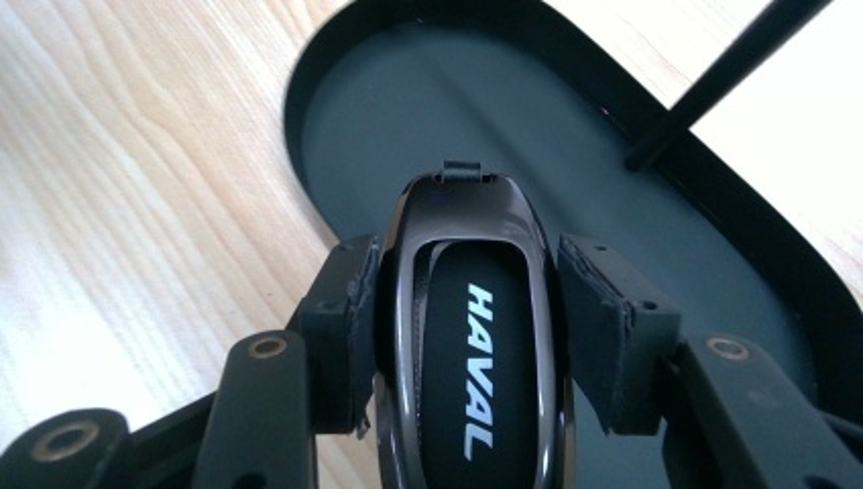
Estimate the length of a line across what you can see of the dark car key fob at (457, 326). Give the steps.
True span ≈ 3.5 cm
Opposite edges: (377, 326), (554, 326)
Span in the image = 554 − 377 = 177 px
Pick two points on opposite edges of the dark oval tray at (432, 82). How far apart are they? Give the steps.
True span ≈ 25.4 cm
Opposite edges: (295, 68), (815, 253)
Span in the image = √((815 − 295)² + (253 − 68)²) = 552 px
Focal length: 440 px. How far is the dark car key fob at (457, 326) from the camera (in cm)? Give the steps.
Depth = focal length × true span ÷ span in the image = 440 × 3.5 ÷ 177 = 8.7 cm
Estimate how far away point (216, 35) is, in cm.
24.7
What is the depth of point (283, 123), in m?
0.22
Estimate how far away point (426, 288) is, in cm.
9.0
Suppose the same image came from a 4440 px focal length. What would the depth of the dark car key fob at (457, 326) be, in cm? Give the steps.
Depth = focal length × true span ÷ span in the image = 4440 × 3.5 ÷ 177 = 87.8 cm
